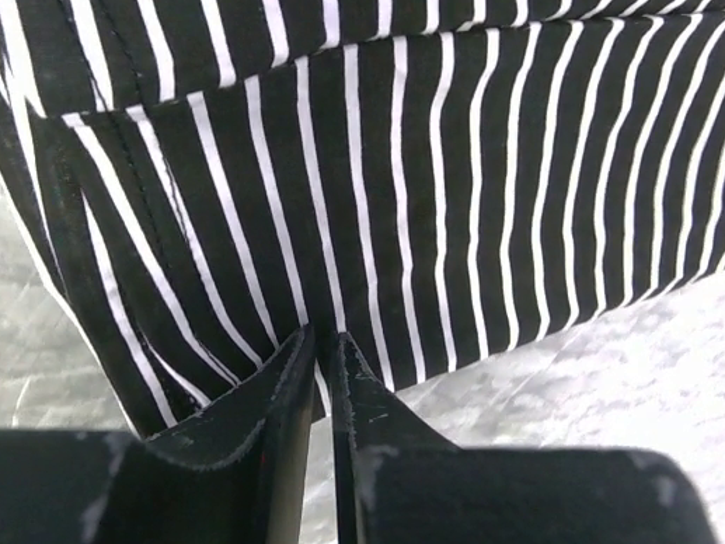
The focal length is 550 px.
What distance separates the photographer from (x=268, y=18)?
107 mm

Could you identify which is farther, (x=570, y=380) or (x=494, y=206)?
(x=570, y=380)

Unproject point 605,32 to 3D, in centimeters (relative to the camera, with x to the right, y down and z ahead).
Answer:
(6.2, -6.1, 14.2)

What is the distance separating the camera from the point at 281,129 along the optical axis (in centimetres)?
12.1

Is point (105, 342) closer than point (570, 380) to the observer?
Yes

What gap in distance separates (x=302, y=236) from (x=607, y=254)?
104 millimetres

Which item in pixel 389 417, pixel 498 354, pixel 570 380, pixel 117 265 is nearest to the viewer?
pixel 389 417

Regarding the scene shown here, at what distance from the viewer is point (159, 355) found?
0.13 metres

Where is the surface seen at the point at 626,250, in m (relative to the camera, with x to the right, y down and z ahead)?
(0.086, -0.007, 0.182)

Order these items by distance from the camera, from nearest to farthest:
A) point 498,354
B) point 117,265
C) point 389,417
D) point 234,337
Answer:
point 389,417 → point 117,265 → point 234,337 → point 498,354

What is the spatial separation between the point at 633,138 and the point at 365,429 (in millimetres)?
129

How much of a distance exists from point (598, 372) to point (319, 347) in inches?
4.85

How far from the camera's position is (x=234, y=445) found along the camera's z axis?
74 mm

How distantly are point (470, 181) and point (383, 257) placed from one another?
0.03 meters

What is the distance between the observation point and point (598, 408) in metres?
0.23

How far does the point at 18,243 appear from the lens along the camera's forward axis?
0.360 feet

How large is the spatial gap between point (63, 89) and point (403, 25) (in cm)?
7.0

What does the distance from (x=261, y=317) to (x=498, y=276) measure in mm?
71

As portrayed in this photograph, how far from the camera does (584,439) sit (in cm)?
24.1

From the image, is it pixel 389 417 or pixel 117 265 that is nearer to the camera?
pixel 389 417

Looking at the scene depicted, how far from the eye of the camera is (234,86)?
0.369ft

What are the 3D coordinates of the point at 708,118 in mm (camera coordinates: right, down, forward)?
(105, -47, 169)

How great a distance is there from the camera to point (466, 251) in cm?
15.6
